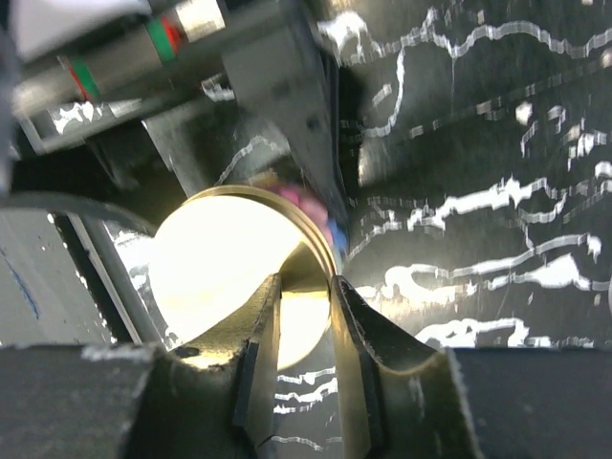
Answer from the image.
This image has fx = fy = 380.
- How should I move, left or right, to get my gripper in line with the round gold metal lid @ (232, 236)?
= left
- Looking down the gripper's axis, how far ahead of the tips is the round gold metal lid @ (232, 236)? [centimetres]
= 1.8
